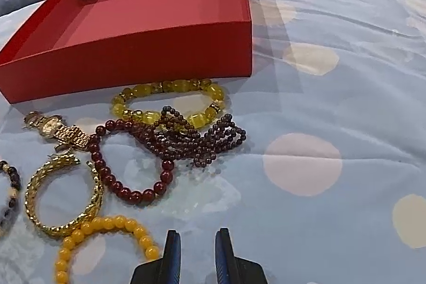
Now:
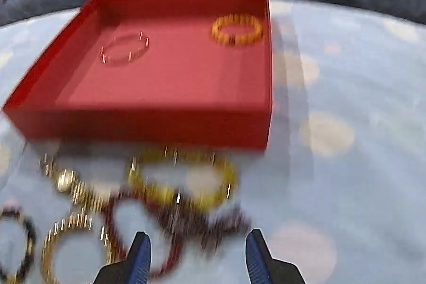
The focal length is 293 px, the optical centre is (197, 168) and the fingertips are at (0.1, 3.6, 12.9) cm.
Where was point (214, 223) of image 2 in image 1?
[207, 138]
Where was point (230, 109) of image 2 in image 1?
[212, 23]
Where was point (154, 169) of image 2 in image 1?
[140, 102]
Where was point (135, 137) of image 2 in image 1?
[118, 81]
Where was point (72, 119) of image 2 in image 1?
[56, 72]
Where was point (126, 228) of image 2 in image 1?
[114, 157]
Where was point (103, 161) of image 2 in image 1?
[87, 105]
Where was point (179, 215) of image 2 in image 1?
[169, 136]
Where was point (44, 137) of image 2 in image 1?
[29, 98]
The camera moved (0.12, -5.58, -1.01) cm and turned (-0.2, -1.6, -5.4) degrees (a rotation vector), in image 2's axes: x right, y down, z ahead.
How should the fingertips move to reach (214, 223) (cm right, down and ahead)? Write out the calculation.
In image 1: (207, 138)
Lens distortion: small
Without the rotation = (207, 138) rotated by (0.2, 1.6, 5.4) degrees = (218, 138)
Parallax in y = 138 − 223 = -85 px
Pixels from centre = 138 − 168 = -30 px
Depth = (focal length × move down − pixels from centre × move ahead) ÷ parallax = (293 × (-5.58) − (-30) × (-1.01)) ÷ (-85) = (-1634.94 − 30.3) ÷ (-85) = -1665.24 ÷ (-85) = 19.6 cm
Right of the camera = (x − centre x) × depth ÷ focal length = (214 − 197) × 19.6 ÷ 293 = 1.1 cm
Down from the camera = (y − centre y) × depth ÷ focal length = (223 − 168) × 19.6 ÷ 293 = 3.7 cm
From the fingertips = (right, down, depth) − fingertips = (1.1, 3.7, 19.6) − (0.1, 3.6, 12.9) = (1.0, 0.1, 6.7) cm
Would closing now pinch that exact spot? no
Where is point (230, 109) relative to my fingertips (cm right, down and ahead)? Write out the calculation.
In image 1: (212, 23)
Lens distortion: too large to triangulate
Depth by eye ≈ 18.9 cm
Right of the camera = (x − centre x) × depth ÷ focal length = (230 − 197) × 18.9 ÷ 293 = 2.1 cm
Down from the camera = (y − centre y) × depth ÷ focal length = (109 − 168) × 18.9 ÷ 293 = -3.8 cm
From the fingertips = (right, down, depth) − fingertips = (2.1, -3.8, 18.9) − (0.1, 3.6, 12.9) = (2.0, -7.4, 6.0) cm
Would closing now pinch that exact spot? no
